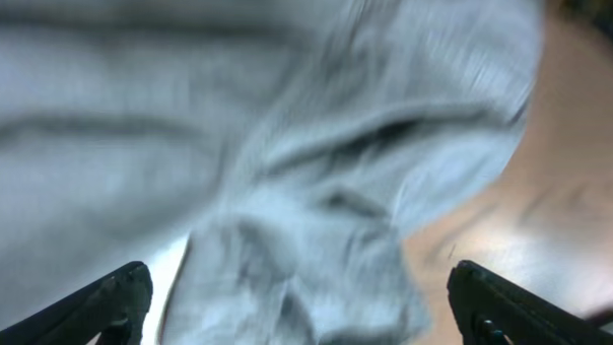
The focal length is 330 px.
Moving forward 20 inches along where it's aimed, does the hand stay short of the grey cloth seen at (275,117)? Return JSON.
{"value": false}

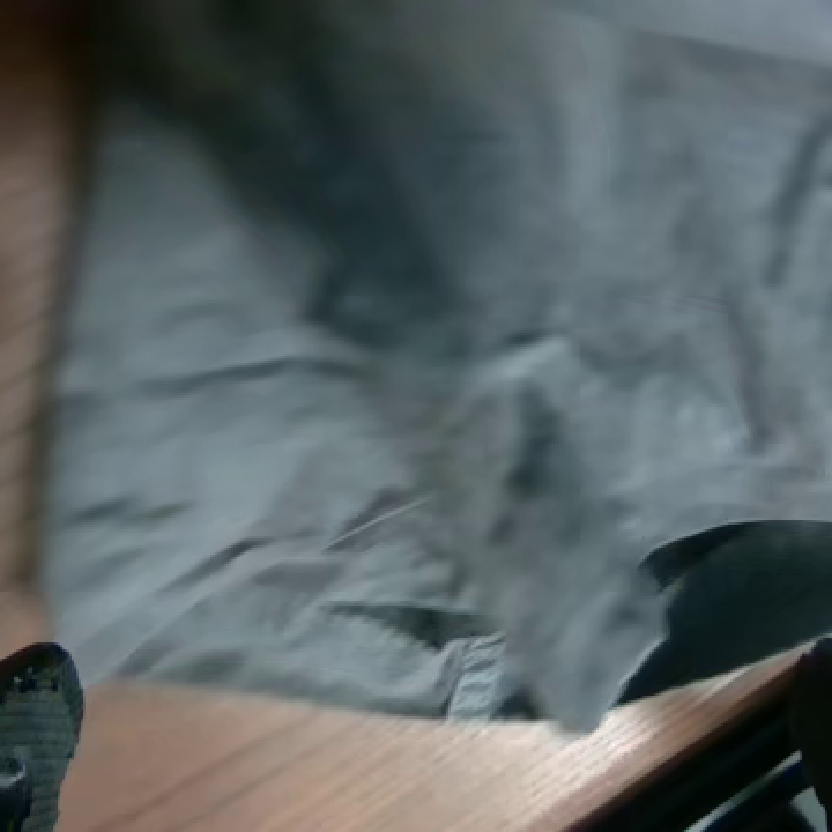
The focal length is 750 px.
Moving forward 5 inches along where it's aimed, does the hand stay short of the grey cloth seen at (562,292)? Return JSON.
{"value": false}

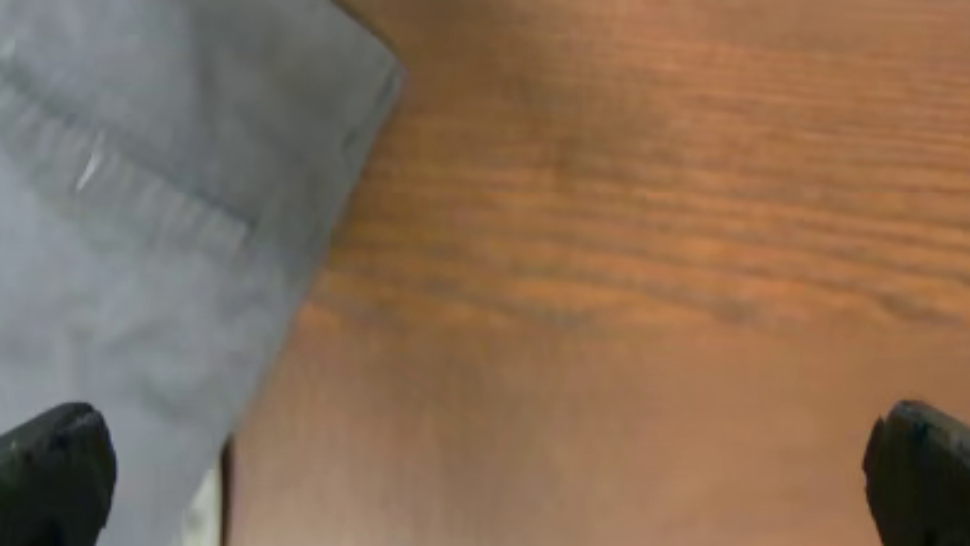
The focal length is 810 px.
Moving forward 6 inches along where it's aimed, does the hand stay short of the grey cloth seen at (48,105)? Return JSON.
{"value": true}

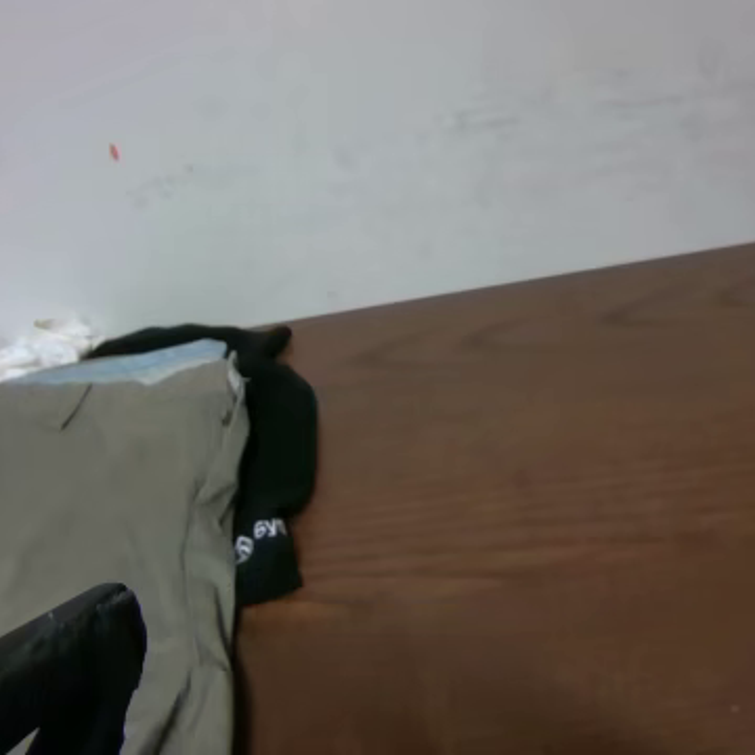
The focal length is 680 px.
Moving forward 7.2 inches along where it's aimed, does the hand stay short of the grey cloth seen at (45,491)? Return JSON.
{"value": true}

